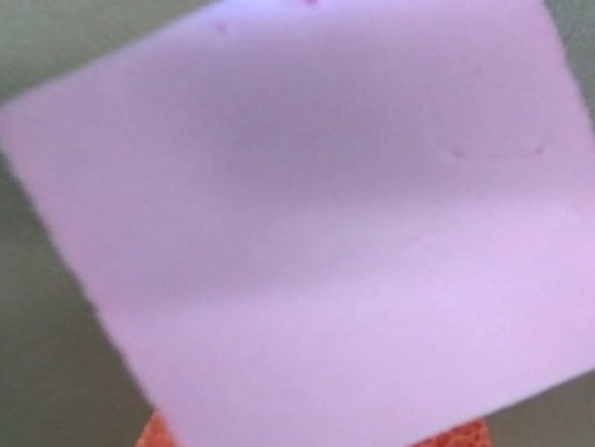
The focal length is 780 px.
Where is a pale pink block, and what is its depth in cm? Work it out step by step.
Position in the image: (329, 207)
Opposite edges: (101, 320), (582, 100)
Apparent size = √((582 − 101)² + (320 − 100)²) = 529 px
True size ≈ 6.2 cm
Depth = focal length × true size ÷ apparent size = 780 × 6.2 ÷ 529 = 9.1 cm
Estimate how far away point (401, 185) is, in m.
0.089
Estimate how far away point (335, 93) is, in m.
0.086
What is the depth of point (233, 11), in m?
0.083
